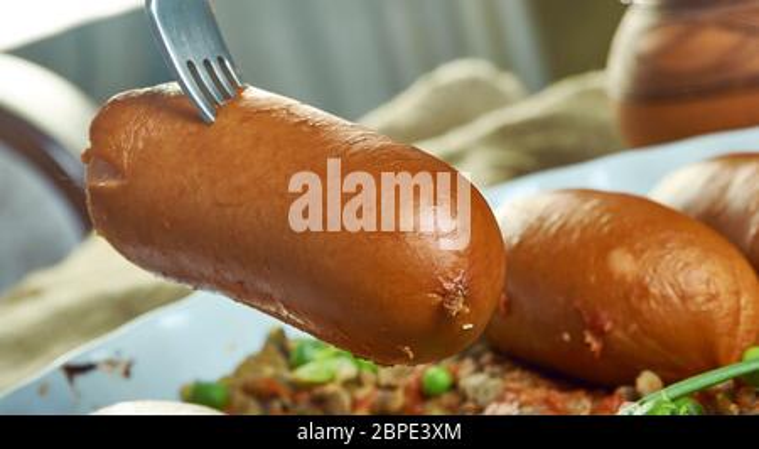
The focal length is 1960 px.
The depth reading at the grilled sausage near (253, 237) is 44 centimetres.
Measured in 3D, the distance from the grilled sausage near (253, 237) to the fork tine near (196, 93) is 4 centimetres.
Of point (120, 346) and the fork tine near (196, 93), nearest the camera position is the fork tine near (196, 93).
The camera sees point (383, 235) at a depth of 43 centimetres.
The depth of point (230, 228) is 44 centimetres.
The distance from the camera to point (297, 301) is 44 centimetres.
